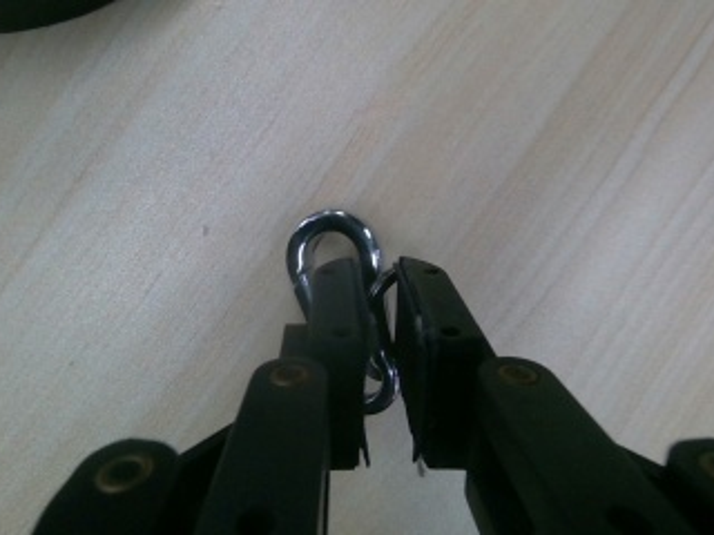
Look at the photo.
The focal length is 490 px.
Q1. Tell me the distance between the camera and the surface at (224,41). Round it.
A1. 0.11 m

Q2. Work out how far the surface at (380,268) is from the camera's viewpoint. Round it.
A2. 0.11 m

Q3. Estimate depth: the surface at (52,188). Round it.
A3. 0.11 m

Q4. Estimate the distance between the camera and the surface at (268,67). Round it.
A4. 0.12 m

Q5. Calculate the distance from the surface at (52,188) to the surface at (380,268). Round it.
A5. 0.08 m

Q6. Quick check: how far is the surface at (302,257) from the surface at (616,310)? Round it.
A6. 0.09 m

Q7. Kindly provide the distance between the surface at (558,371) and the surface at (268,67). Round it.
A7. 0.11 m

